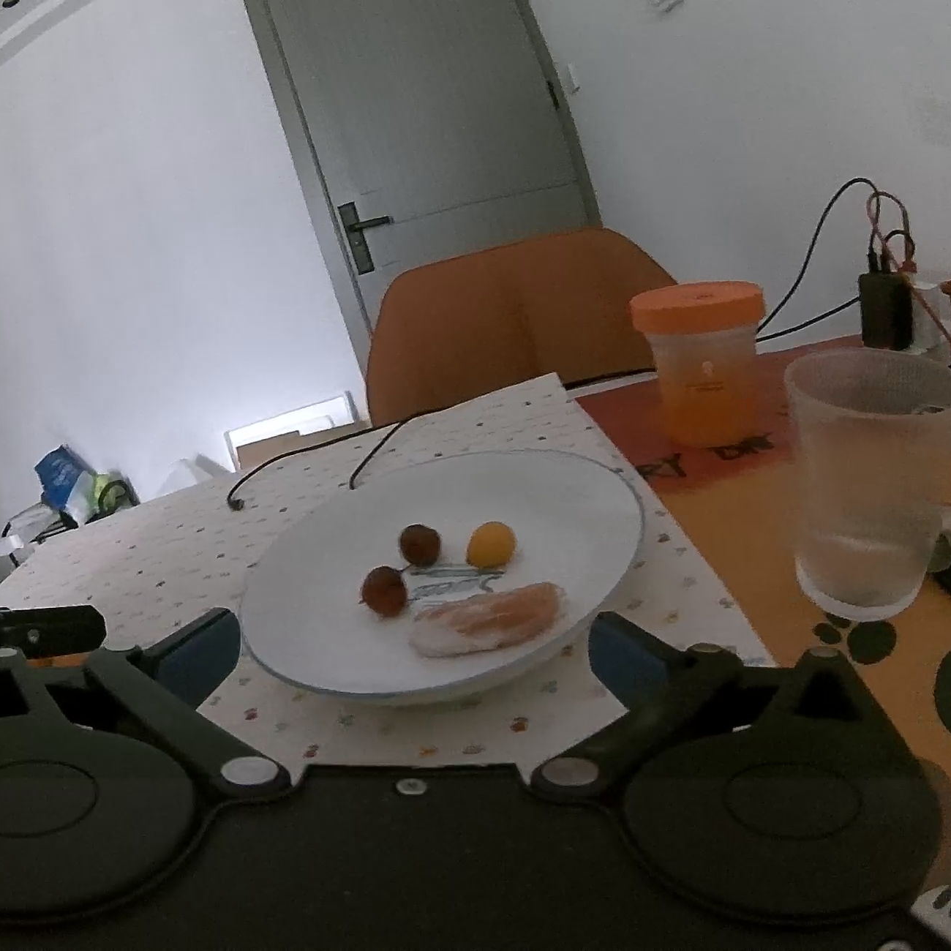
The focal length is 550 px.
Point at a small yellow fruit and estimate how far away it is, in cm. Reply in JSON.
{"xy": [491, 543], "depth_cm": 28.3}
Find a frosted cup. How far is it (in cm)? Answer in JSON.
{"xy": [872, 498], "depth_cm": 14.5}
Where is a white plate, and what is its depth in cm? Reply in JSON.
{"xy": [557, 483], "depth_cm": 30.4}
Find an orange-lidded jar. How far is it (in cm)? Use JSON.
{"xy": [700, 363], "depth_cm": 32.3}
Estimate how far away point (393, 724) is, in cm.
21.5
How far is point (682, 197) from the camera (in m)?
0.98
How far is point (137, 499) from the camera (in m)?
1.93
